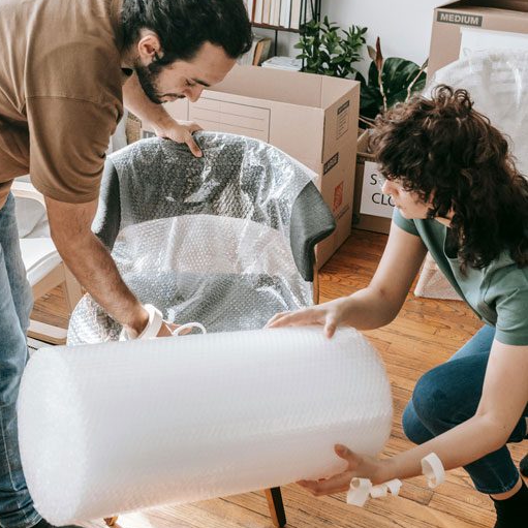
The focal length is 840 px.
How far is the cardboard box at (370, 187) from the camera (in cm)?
283.0
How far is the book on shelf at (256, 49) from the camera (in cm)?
335.5
